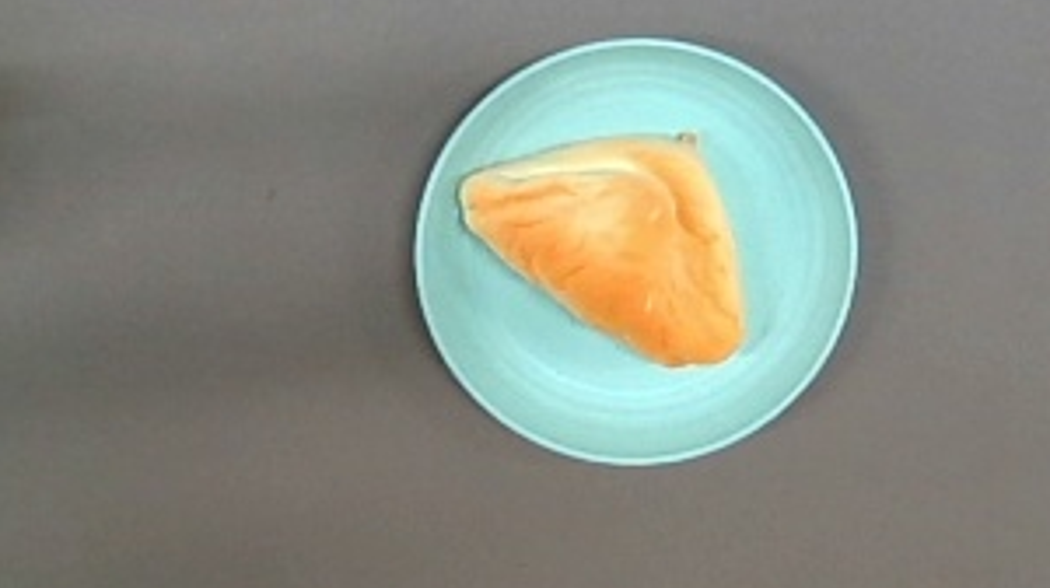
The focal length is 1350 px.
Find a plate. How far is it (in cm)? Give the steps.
Pixel: (568, 386)
Edge pixels: (414, 252), (855, 252)
Size in pixels = 855 - 414 = 441 px
Real size: about 20.1 cm
Depth = focal length * real size / size in pixels = 1350 * 20.1 / 441 = 61.5 cm
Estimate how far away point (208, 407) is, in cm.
63.6
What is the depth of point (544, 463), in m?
0.647
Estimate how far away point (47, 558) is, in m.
0.648
